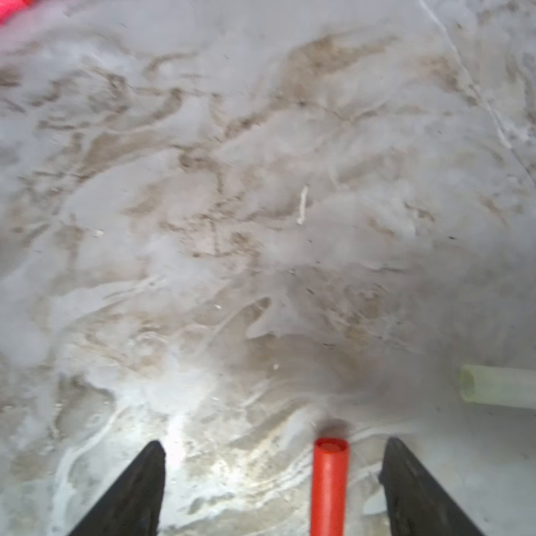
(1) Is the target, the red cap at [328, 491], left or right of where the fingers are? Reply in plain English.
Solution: To line up with the red cap at [328, 491], the gripper must shift right.
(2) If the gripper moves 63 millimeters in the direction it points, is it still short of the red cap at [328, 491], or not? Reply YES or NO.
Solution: NO
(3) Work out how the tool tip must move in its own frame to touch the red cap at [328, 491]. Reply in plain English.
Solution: Measured from the fingertips in the gripper's frame, the red cap at [328, 491] lies 23 millimeters to the right, 56 millimeters down and 25 millimeters forward.
